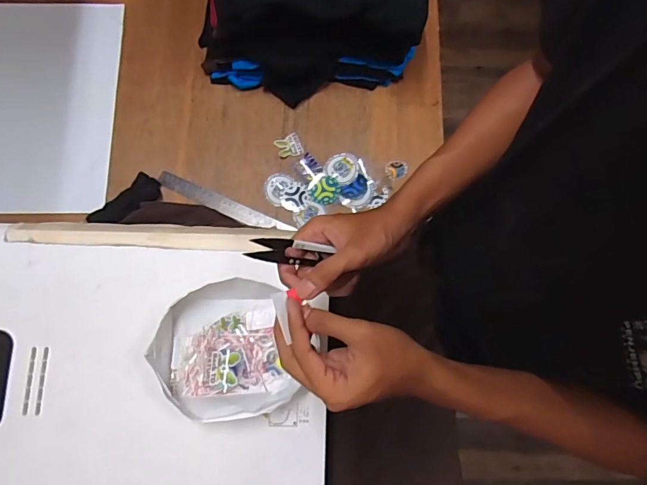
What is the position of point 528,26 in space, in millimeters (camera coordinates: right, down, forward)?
(859, -903, 1693)

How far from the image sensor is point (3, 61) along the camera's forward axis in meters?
0.859

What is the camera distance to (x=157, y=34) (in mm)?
830

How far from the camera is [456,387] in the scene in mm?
353

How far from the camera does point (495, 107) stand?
0.429 metres

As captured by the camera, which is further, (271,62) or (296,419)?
(271,62)

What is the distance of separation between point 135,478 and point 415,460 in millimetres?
406

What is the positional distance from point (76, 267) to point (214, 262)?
0.178 metres

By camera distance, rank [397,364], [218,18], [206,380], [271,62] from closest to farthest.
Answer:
[397,364]
[206,380]
[218,18]
[271,62]

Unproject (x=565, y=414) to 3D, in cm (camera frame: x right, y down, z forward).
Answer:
(20.9, 14.8, 35.0)

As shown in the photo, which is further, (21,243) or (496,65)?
(496,65)

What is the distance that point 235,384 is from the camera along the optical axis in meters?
0.546

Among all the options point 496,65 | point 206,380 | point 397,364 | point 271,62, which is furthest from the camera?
point 496,65

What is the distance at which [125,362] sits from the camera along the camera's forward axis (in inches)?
22.51

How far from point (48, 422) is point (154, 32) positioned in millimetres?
680

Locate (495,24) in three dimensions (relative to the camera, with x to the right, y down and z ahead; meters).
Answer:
(0.715, -0.903, 1.690)

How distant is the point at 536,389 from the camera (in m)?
0.363

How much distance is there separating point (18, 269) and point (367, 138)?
0.569m

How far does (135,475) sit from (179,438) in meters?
0.063

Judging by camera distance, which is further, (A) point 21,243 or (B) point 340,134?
(B) point 340,134

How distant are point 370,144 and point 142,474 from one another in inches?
24.11

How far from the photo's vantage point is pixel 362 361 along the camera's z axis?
0.352m

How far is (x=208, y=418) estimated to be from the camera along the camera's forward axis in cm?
51.1
